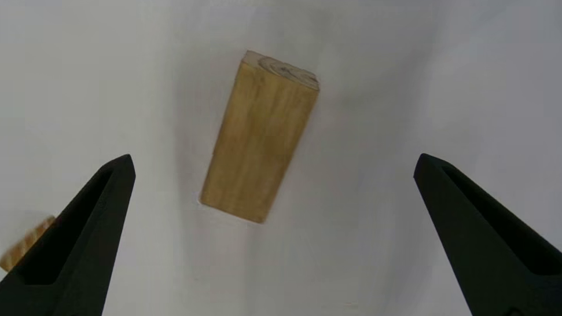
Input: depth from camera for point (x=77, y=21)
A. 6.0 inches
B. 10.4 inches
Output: A
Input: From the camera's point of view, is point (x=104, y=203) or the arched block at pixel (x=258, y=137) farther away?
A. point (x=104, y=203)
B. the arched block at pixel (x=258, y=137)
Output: B
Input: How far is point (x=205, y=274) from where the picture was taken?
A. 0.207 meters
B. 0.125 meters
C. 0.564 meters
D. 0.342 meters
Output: A
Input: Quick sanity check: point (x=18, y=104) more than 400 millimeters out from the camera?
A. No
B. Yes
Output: A
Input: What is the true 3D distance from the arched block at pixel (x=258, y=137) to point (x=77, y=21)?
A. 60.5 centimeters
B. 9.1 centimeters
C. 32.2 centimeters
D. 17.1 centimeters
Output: B
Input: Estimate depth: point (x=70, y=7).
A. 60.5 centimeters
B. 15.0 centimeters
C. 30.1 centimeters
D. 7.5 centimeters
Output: B
